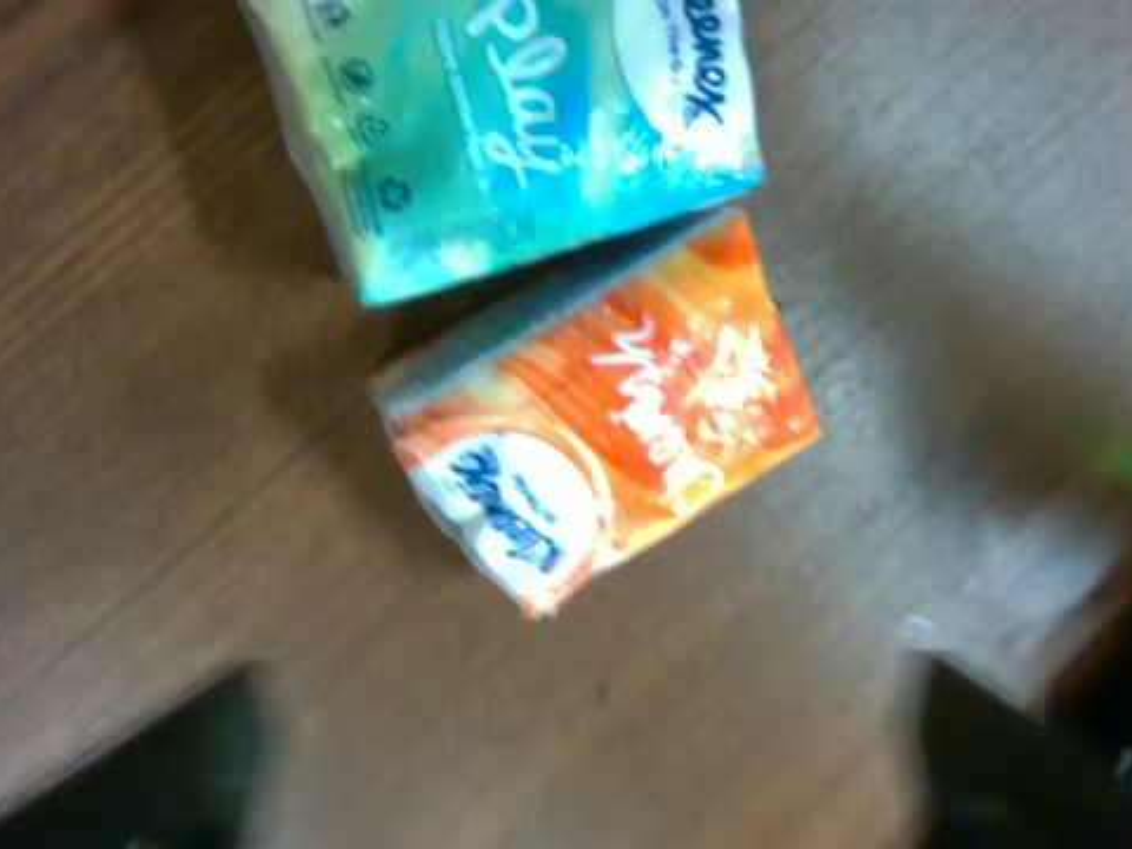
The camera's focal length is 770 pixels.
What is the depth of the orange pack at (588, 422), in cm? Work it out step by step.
Real size ~ 7.4 cm
Opposite edges: (431, 512), (777, 314)
Apparent size = sqrt((777 - 431)**2 + (512 - 314)**2) = 399 px
Distance = focal length * real size / apparent size = 770 * 7.4 / 399 = 14.3 cm
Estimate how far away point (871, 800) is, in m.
0.244
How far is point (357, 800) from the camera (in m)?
0.176
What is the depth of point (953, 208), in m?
0.186
